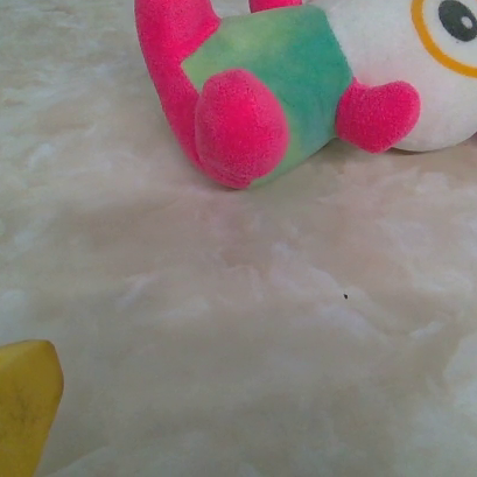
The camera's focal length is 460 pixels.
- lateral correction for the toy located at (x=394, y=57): right
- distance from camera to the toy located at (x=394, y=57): 0.20 meters
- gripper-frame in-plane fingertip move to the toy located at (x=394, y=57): right 0.05 meters / up 0.04 meters
